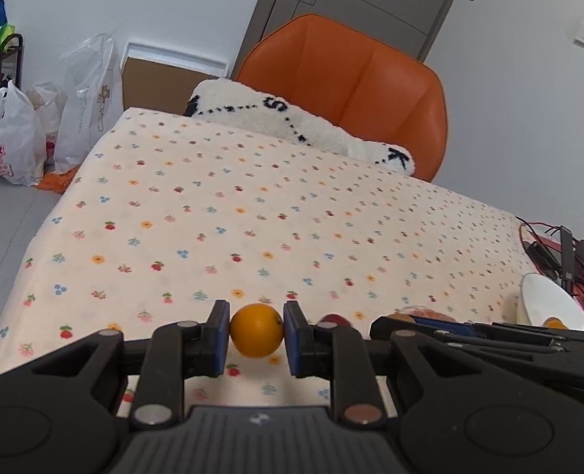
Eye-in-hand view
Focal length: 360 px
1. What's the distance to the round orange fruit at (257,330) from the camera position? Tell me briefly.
Approximately 0.140m.
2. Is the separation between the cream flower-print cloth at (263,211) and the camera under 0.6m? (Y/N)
Y.
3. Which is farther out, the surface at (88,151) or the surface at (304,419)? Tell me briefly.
The surface at (88,151), I'd say.
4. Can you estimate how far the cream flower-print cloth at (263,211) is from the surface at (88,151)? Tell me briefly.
Around 1.229m.
